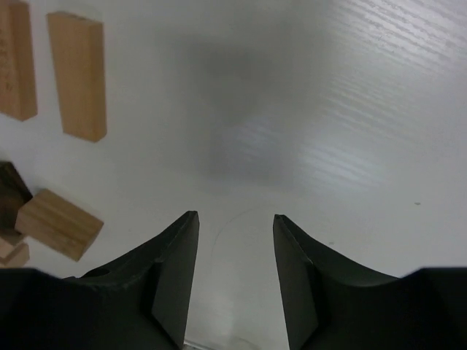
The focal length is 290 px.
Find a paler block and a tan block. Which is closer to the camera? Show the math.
Paler block: pixel (76, 36), depth ≈ 15.8 cm
Tan block: pixel (49, 219), depth ≈ 23.5 cm
Compare the depths: 15.8 < 23.5
Closer: paler block
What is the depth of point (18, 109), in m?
0.193
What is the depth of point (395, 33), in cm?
14.1
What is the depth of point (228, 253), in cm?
25.4
